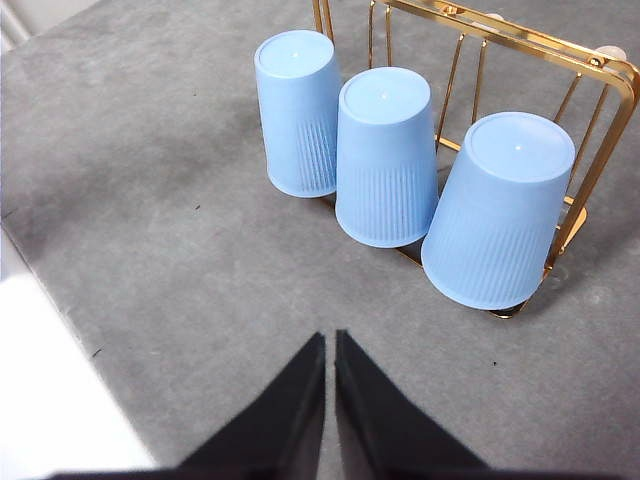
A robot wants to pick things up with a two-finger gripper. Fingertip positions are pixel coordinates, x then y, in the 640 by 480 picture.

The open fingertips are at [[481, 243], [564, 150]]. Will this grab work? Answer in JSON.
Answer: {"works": false, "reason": "blocked"}

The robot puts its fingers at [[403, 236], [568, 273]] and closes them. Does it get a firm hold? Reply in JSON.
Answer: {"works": false, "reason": "misses"}

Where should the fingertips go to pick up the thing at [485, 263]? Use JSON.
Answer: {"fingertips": [[428, 184], [581, 211]]}

